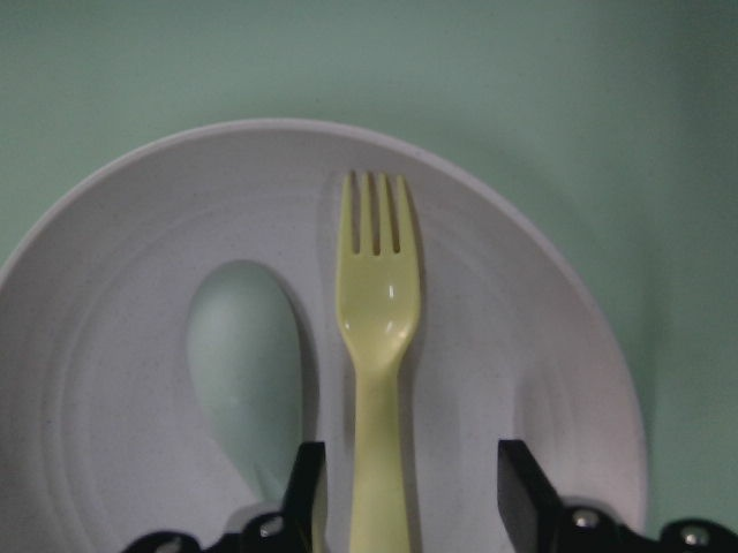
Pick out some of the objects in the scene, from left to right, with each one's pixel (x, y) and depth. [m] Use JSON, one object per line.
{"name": "white plate", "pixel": [106, 442], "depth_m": 0.177}
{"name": "green plastic spoon", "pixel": [243, 351], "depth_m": 0.155}
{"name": "yellow plastic fork", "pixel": [378, 298], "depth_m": 0.156}

